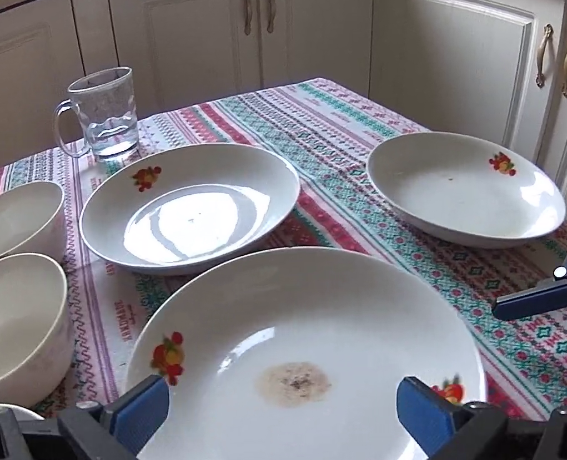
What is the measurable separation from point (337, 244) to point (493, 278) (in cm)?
12.2

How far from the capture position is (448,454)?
6.9cm

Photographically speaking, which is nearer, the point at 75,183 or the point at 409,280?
the point at 409,280

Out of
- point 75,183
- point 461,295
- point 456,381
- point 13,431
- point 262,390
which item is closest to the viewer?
point 13,431

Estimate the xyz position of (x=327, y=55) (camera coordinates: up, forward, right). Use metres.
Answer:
(0.525, 1.157, 0.128)

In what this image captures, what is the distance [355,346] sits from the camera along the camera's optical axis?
0.23 m

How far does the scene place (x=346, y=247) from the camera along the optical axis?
12.29 inches

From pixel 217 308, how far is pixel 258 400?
0.06m

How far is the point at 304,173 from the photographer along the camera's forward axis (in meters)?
0.40

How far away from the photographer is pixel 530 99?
29.89 inches

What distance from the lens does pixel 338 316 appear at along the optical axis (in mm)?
247

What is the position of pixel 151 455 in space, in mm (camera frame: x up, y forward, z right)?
(-104, 166, -62)

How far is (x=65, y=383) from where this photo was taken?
222 mm

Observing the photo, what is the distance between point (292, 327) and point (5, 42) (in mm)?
957

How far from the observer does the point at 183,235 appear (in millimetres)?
328

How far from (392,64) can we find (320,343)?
1.11 metres

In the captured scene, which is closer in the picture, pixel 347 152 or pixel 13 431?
pixel 13 431

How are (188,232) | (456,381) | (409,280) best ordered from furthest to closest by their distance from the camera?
(188,232) > (409,280) > (456,381)

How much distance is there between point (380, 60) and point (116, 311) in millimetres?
1166

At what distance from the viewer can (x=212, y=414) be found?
199mm

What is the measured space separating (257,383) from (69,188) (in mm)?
334

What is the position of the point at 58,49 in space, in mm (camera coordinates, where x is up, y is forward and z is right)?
(446, 813, -526)

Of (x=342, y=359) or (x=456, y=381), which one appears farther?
(x=342, y=359)
